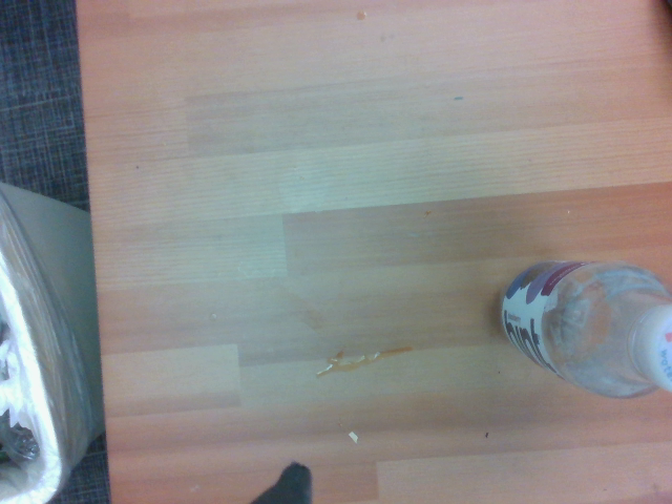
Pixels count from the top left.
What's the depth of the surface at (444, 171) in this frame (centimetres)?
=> 43.6 centimetres
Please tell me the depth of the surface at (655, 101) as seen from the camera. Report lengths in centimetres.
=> 43.3 centimetres
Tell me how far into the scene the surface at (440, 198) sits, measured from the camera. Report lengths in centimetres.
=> 43.6 centimetres
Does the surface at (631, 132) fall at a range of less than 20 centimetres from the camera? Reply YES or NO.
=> NO
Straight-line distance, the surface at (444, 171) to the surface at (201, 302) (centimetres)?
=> 19.0 centimetres
